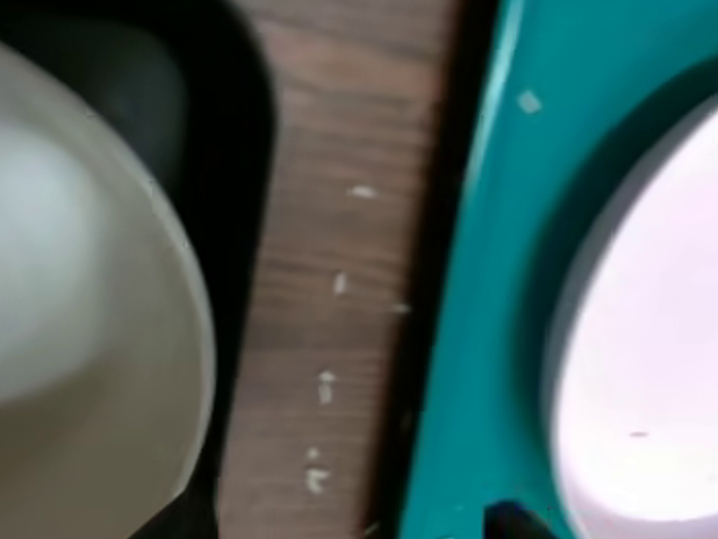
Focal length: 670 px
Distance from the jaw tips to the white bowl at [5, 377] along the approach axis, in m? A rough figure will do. 0.06 metres in the pointing direction.
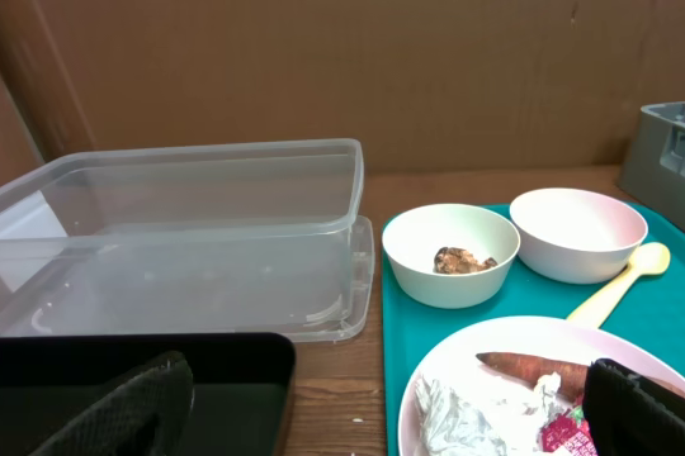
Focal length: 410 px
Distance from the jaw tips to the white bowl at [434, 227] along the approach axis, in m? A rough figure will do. 0.29 metres in the pointing direction.
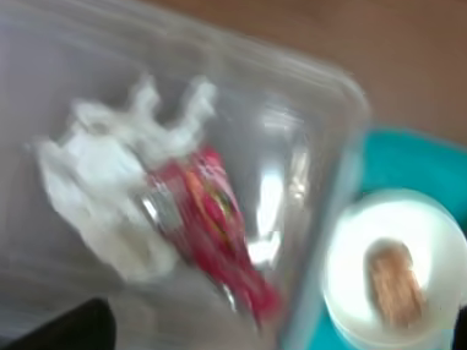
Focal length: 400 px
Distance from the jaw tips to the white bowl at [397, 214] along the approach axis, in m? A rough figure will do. 0.19 metres in the pointing direction.
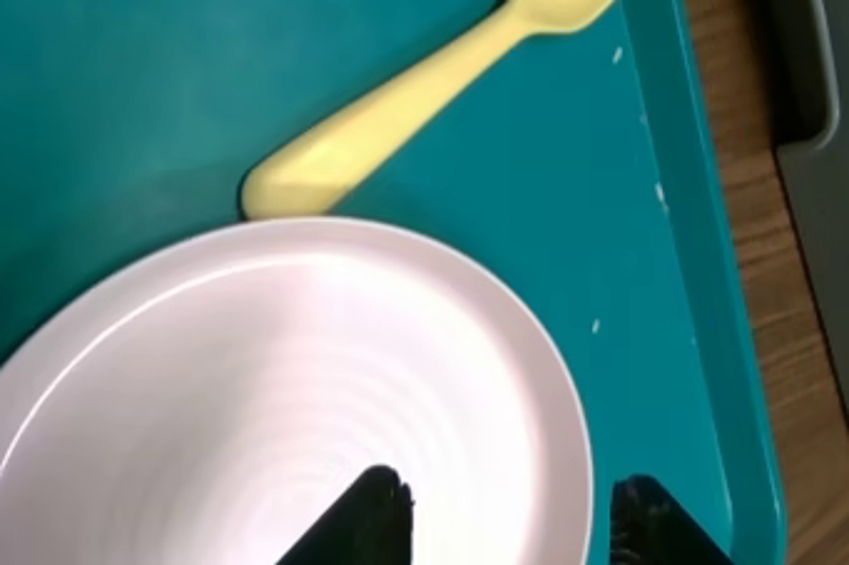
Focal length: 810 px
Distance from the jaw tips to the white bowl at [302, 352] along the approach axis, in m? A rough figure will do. 0.12 metres in the pointing direction.
